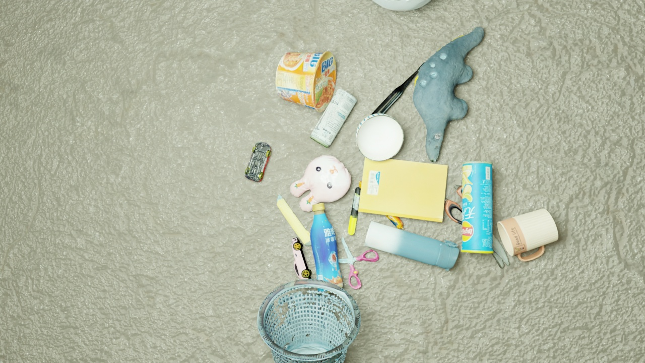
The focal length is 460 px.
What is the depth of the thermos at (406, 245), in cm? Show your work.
Opposite edges: (367, 232), (457, 258)
Actual span across the view ≈ 22.7 cm
Span in the image = √((457 - 367)² + (258 - 232)²) = 94 px
Distance = focal length × actual span / span in the image = 460 × 22.7 / 94 = 111.1 cm
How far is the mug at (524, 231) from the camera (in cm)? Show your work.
Opposite edges: (502, 244), (557, 228)
Actual span across the view ≈ 13.1 cm
Span in the image = √((557 - 502)² + (244 - 228)²) = 57 px
Distance = focal length × actual span / span in the image = 460 × 13.1 / 57 = 105.7 cm
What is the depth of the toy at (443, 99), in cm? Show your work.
Opposite edges: (458, 37), (430, 161)
Actual span across the view ≈ 31.0 cm
Span in the image = √((458 - 430)² + (161 - 37)²) = 127 px
Distance = focal length × actual span / span in the image = 460 × 31.0 / 127 = 112.3 cm
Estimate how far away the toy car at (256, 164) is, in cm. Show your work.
Opposite edges: (264, 142), (251, 180)
Actual span across the view ≈ 10.7 cm
Span in the image = √((264 - 251)² + (180 - 142)²) = 40 px
Distance = focal length × actual span / span in the image = 460 × 10.7 / 40 = 123.0 cm
